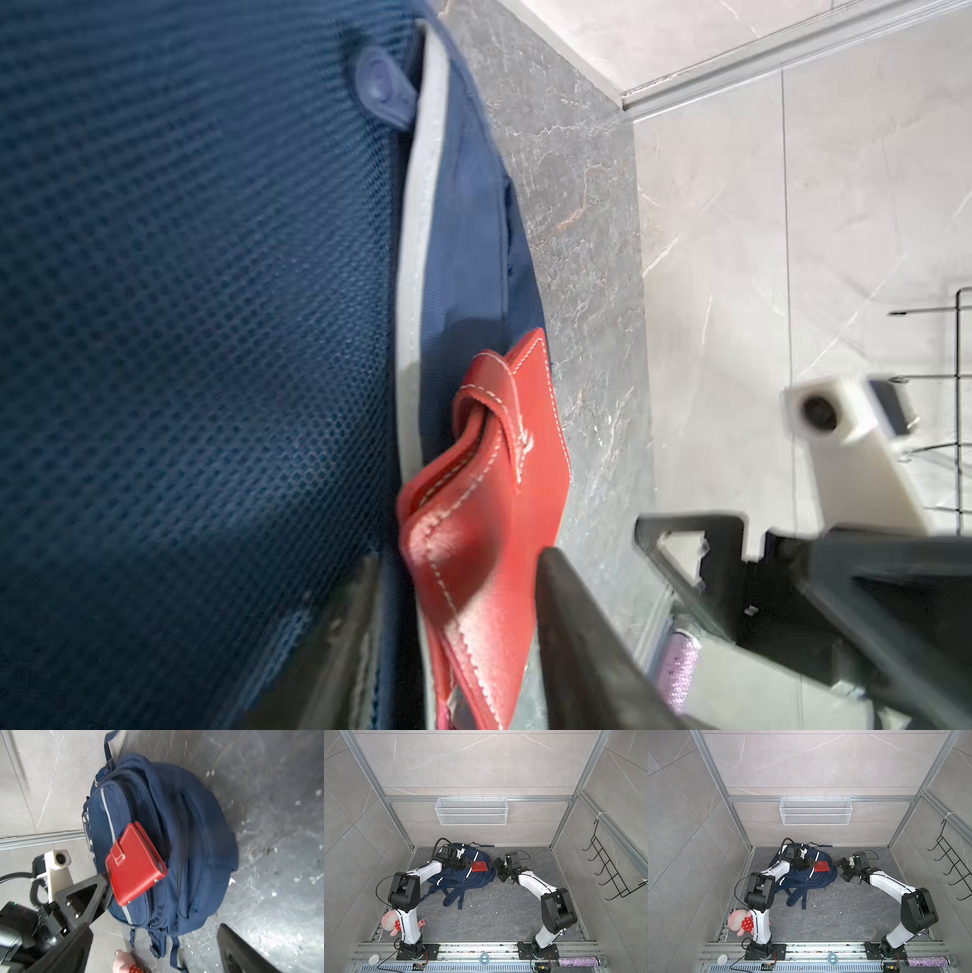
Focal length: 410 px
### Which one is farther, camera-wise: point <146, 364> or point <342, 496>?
point <342, 496>

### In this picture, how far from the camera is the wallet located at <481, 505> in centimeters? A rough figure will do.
about 10cm

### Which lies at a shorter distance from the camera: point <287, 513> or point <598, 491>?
point <287, 513>

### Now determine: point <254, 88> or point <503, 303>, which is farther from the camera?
point <503, 303>

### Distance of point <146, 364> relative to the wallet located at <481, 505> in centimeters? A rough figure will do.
about 7cm

